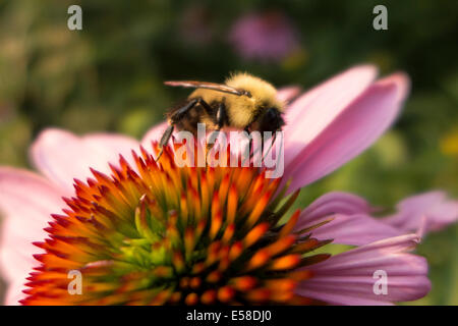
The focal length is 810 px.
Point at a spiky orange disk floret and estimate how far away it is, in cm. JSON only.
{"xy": [172, 239], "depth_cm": 9.4}
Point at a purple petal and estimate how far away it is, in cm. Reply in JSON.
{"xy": [341, 131], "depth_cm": 10.7}
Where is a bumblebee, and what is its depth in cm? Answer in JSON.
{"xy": [226, 107], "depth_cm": 10.1}
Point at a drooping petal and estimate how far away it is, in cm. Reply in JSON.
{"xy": [366, 273], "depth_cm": 9.3}
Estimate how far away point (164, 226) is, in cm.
9.6
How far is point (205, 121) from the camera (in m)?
0.102
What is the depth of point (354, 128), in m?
0.107
